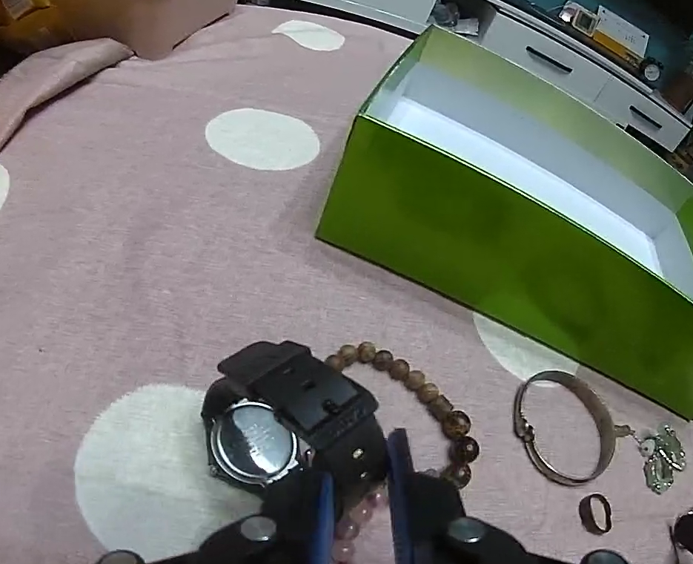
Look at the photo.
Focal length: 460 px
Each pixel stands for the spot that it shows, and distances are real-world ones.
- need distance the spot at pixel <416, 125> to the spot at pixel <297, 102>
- 9 centimetres.
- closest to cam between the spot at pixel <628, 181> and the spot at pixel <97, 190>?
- The spot at pixel <97, 190>.
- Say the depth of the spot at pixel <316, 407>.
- 10 centimetres.
